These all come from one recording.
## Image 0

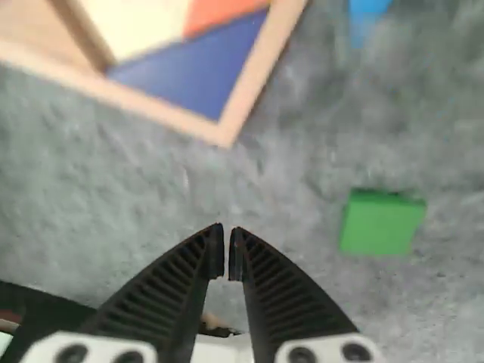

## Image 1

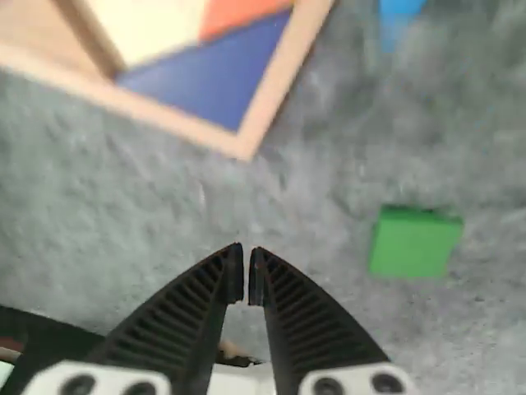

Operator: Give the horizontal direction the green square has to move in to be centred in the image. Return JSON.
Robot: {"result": "left"}
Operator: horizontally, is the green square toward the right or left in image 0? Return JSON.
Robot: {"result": "right"}
